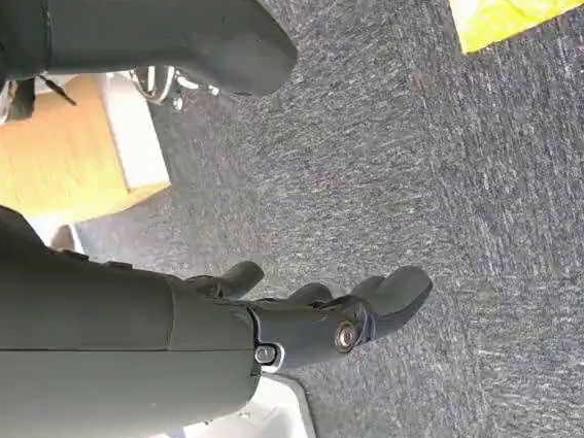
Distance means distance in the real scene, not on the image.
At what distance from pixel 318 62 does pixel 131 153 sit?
713 mm

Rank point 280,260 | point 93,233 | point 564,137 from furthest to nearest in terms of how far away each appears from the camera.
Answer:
point 93,233 > point 280,260 > point 564,137

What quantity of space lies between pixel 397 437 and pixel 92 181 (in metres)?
0.987

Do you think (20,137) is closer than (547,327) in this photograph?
No

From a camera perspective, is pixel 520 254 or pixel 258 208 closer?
pixel 520 254

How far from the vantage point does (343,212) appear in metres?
0.830

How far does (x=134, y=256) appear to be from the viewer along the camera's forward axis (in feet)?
5.524

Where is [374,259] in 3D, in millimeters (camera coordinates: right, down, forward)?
(148, 72, 798)

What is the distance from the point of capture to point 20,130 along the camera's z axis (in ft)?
3.723

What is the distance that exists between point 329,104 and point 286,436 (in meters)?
0.800

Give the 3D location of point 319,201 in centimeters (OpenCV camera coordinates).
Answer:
(5.5, -3.4, 87.2)

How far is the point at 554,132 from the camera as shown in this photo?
52.4cm

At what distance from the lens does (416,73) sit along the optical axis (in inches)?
25.34

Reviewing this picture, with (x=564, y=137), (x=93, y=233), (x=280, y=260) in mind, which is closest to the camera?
(x=564, y=137)

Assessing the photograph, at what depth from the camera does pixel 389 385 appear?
847mm

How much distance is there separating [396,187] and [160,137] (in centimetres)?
80.5

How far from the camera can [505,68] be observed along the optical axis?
1.798 ft

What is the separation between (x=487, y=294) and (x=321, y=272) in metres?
0.357

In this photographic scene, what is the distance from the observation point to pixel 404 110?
675 millimetres

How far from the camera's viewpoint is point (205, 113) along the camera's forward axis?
1.091 meters

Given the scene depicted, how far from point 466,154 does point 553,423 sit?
40.4 cm

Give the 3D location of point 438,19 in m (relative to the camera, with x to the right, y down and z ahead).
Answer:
(0.198, -0.271, 0.598)

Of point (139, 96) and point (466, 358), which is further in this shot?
point (139, 96)
